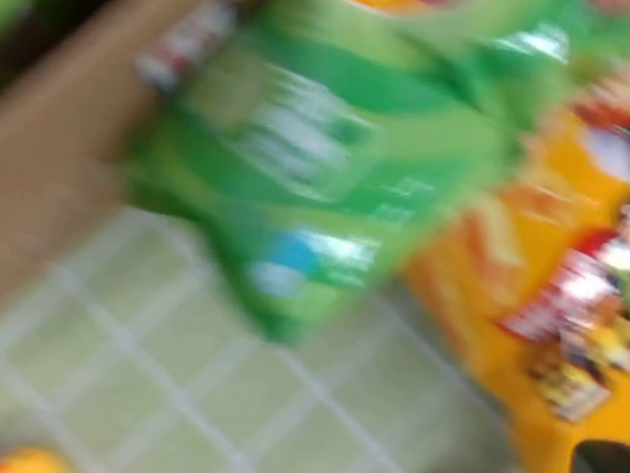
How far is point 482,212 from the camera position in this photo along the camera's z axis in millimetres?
324

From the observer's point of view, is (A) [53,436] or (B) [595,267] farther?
(A) [53,436]

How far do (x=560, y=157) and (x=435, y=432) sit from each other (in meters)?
0.14

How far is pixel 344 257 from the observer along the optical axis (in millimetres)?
244

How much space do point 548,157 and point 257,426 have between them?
17.7 cm

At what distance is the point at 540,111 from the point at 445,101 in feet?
0.12

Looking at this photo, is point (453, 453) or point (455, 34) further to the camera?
point (453, 453)

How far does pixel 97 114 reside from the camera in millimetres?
302

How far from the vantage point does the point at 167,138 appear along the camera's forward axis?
0.30 m

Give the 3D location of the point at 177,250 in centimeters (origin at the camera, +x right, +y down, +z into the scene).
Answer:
(-6.6, 0.6, 41.0)

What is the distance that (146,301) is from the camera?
1.331 feet

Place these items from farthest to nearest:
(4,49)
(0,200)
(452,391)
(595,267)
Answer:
(452,391) → (4,49) → (595,267) → (0,200)

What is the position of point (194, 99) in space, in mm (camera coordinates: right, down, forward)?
(-41, -47, 298)

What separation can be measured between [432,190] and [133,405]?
0.673 feet

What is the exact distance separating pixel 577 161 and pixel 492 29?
0.282 ft

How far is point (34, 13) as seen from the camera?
36.2 centimetres

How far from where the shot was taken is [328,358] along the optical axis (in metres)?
0.40

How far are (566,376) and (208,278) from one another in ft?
0.56

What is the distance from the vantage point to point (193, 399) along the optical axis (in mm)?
397

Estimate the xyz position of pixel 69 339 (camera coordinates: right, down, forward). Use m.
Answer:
(-0.116, 0.049, 0.402)

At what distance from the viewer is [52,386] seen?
0.40 m

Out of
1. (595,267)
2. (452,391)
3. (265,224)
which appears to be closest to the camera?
(265,224)
